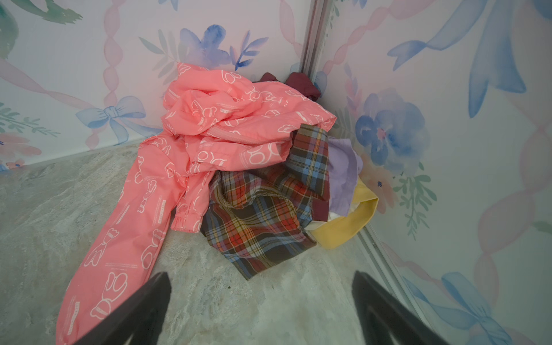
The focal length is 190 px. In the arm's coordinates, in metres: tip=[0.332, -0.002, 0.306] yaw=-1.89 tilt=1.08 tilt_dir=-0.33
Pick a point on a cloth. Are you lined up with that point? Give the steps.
Cloth: at (262, 227)
Where the gripper would land, going straight down: (256, 307)
Error right in the image ≈ 0.008 m
Error up in the image ≈ 0.094 m
Image right, in the arm's axes = (cos(yaw), sin(yaw)) = (cos(-1.89), sin(-1.89)) = (-0.314, -0.949)
Image up, in the arm's axes = (-sin(yaw), cos(yaw)) = (0.949, -0.314)
Move = error right * image right + error up * image up = 0.008 * (-0.314, -0.949) + 0.094 * (0.949, -0.314) = (0.087, -0.037) m
Goal = tip + move = (0.332, -0.002) + (0.087, -0.037) = (0.419, -0.039) m
Length of the move = sqrt(0.087^2 + (-0.037)^2) = 0.095 m
Lined up (within 0.02 m)? 0.095 >= 0.02, so no
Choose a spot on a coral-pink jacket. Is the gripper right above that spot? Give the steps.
Coral-pink jacket: at (215, 119)
Where the gripper would land, going straight down: (256, 307)
Error right in the image ≈ -0.083 m
Error up in the image ≈ 0.279 m
Image right, in the arm's axes = (cos(yaw), sin(yaw)) = (cos(-1.89), sin(-1.89)) = (-0.314, -0.949)
Image up, in the arm's axes = (-sin(yaw), cos(yaw)) = (0.949, -0.314)
Move = error right * image right + error up * image up = -0.083 * (-0.314, -0.949) + 0.279 * (0.949, -0.314) = (0.291, -0.009) m
Goal = tip + move = (0.332, -0.002) + (0.291, -0.009) = (0.623, -0.011) m
Length of the move = sqrt(0.291^2 + (-0.009)^2) = 0.291 m
Lined up (within 0.02 m)? 0.291 >= 0.02, so no
